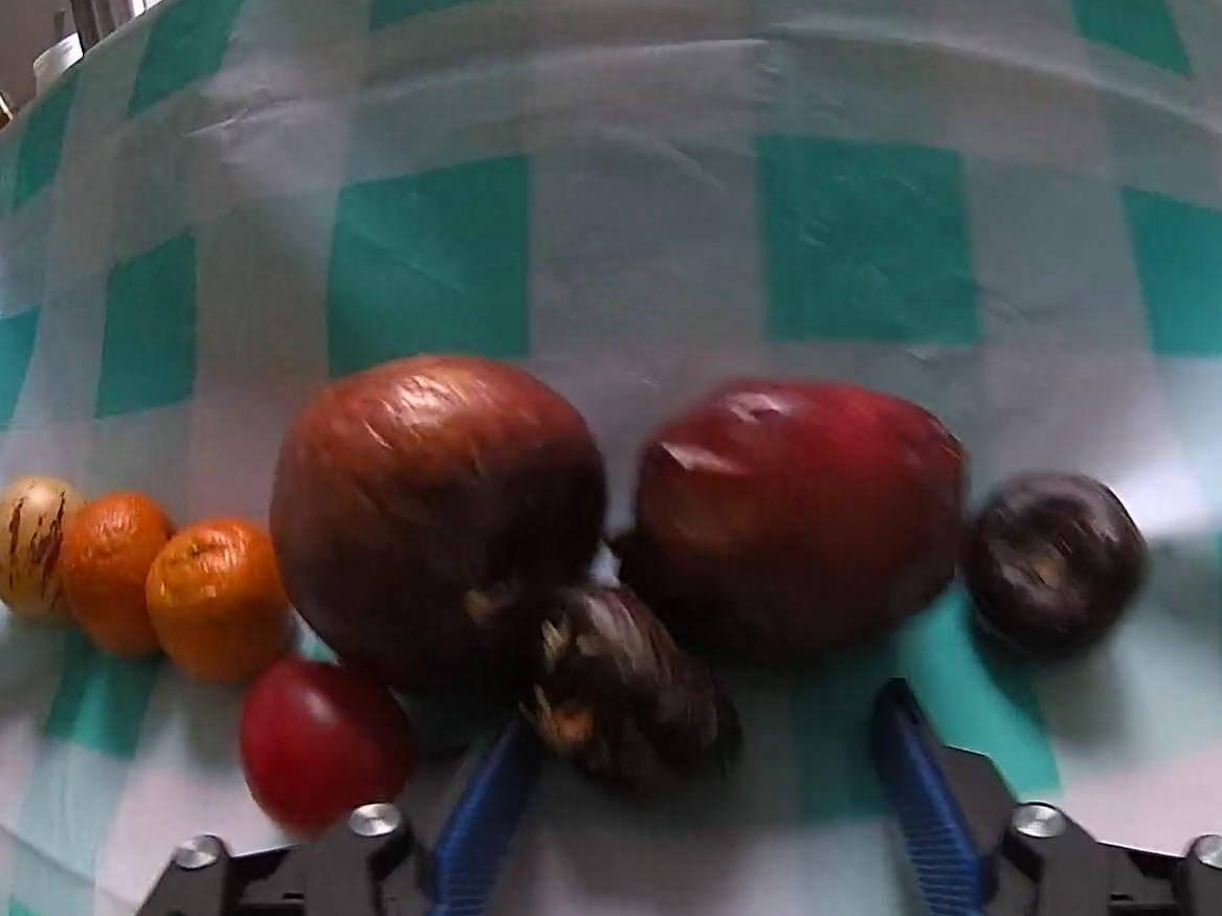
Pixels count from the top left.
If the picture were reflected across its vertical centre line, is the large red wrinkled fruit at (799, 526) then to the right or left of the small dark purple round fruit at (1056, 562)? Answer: Right
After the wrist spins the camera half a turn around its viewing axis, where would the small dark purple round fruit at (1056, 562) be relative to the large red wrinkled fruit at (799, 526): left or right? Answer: Left
